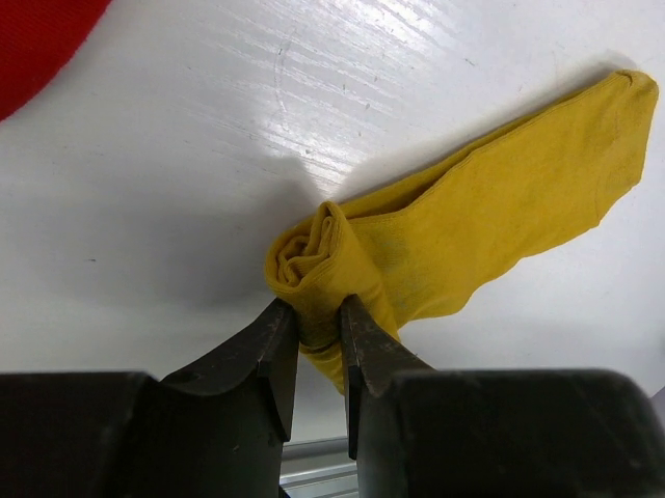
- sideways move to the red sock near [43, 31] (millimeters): left by 51
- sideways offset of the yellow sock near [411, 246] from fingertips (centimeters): right by 3.6
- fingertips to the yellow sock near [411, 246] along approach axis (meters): 0.022
